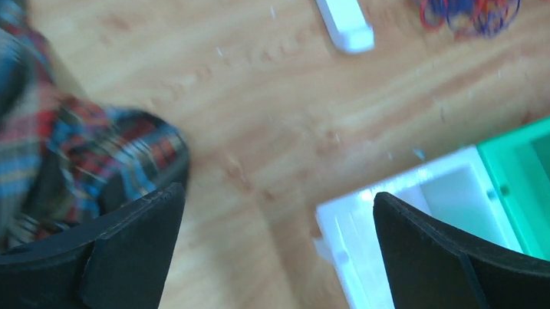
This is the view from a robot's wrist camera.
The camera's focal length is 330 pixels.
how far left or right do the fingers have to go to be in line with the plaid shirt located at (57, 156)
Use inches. Left: 6in.
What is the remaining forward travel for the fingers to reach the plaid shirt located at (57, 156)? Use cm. 6cm.
